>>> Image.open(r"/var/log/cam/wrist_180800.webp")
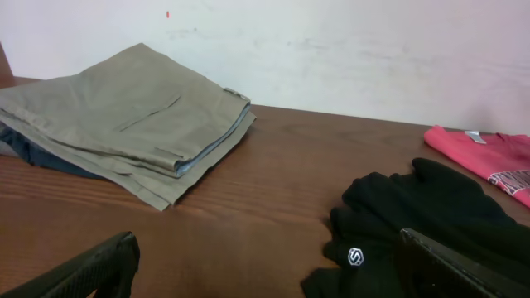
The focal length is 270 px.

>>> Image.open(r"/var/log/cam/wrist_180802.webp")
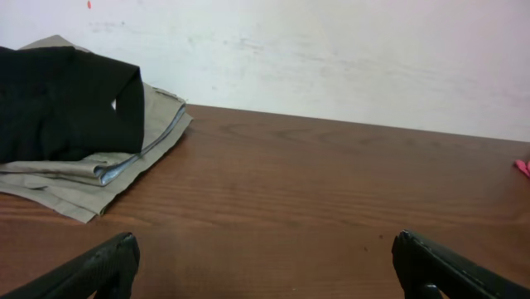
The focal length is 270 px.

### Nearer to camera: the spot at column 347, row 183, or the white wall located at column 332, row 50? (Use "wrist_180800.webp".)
spot at column 347, row 183

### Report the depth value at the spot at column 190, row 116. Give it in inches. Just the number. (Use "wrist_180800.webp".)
17.3

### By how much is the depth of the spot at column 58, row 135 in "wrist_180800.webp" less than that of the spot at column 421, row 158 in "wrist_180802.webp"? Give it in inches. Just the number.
9.8

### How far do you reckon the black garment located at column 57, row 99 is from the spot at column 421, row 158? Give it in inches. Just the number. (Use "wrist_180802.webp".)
25.6

